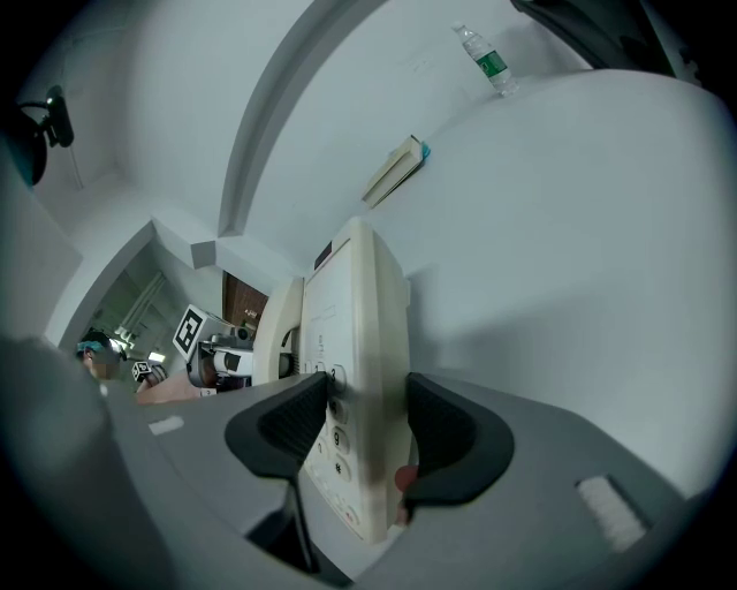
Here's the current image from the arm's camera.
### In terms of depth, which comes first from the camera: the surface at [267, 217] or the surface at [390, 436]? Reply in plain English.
I'd say the surface at [390, 436].

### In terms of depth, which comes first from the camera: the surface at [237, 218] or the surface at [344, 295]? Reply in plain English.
I'd say the surface at [344, 295].

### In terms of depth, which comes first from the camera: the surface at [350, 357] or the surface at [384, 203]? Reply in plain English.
I'd say the surface at [350, 357].

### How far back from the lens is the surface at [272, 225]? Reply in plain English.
It's about 116.6 cm away.

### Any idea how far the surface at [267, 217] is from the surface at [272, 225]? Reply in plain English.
Around 7.1 cm, point to point.

